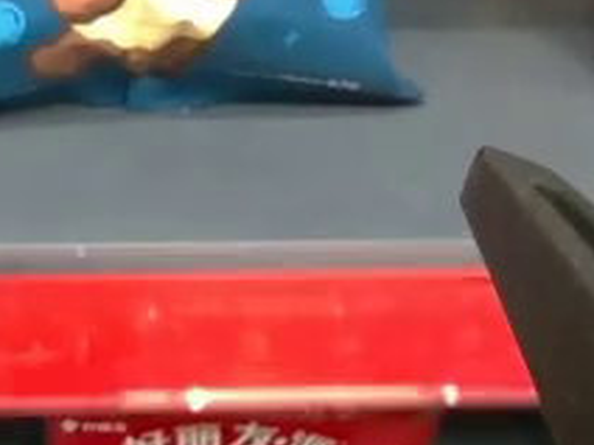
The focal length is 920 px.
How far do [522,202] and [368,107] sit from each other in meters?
0.23

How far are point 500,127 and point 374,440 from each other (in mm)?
338

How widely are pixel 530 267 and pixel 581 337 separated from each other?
13 mm

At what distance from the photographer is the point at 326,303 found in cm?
28.5

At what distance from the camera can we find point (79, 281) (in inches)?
10.34

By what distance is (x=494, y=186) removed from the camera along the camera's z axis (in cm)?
12.8

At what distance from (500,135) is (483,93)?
0.03 m

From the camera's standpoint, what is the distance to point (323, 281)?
0.28 m

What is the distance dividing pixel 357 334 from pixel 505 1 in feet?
0.66

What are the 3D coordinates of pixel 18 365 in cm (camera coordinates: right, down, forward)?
(-8.1, 4.2, 26.1)

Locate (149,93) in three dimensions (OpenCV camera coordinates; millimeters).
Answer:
(-50, -44, 316)

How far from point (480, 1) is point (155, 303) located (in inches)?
8.97

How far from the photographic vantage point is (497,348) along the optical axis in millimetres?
303

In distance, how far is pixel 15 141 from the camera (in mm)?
298

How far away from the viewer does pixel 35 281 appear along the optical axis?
0.849 feet

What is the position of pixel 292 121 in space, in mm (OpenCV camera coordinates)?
(-3, -35, 332)

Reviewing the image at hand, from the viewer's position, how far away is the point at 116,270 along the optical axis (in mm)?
267

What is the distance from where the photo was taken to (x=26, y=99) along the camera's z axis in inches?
11.98
